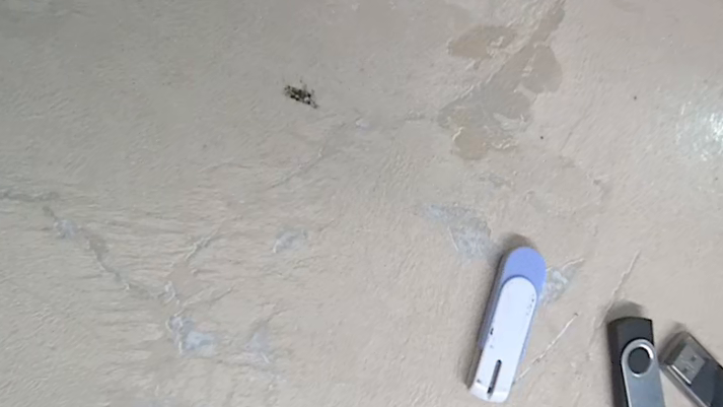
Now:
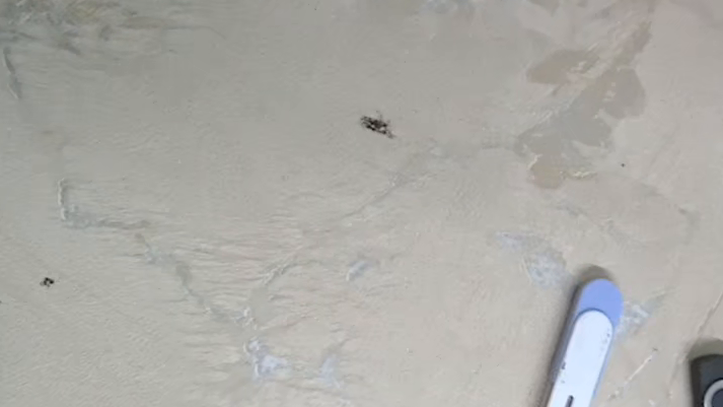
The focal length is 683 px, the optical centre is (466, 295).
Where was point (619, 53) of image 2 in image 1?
[535, 30]
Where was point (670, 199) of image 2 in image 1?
[586, 171]
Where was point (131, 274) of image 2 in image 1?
[38, 249]
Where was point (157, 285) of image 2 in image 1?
[68, 261]
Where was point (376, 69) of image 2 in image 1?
[298, 39]
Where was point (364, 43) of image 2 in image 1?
[285, 11]
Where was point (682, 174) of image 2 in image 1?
[597, 147]
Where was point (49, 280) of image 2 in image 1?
out of view
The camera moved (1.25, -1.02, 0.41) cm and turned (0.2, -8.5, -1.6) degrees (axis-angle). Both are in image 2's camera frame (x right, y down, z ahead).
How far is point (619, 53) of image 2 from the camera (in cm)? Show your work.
In image 1: (535, 30)
Lens distortion: small, but non-square pixels can throw off triangulation
Estimated depth ≈ 27.5 cm
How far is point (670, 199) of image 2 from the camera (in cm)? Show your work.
In image 1: (586, 171)
Lens distortion: small, but non-square pixels can throw off triangulation
Estimated depth ≈ 27.7 cm
